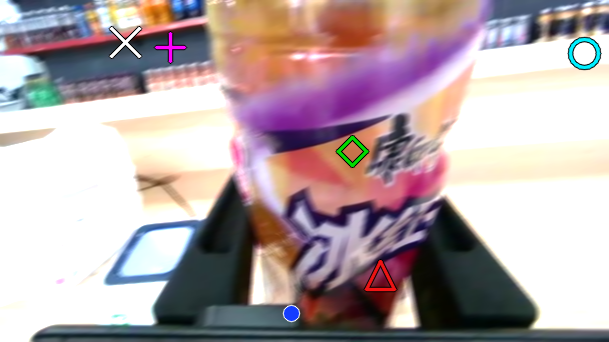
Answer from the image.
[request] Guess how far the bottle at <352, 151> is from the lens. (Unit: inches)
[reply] About 2.5 in
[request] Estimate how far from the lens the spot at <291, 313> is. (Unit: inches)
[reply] About 2.5 in
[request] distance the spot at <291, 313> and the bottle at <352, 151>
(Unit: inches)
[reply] About 1.4 in
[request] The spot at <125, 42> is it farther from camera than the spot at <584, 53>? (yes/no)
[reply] Yes
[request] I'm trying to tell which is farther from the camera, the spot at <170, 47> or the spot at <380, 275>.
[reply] The spot at <170, 47>
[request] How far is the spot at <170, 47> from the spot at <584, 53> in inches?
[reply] About 80.6 in
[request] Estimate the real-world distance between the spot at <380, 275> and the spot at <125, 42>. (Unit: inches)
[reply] About 89.9 in
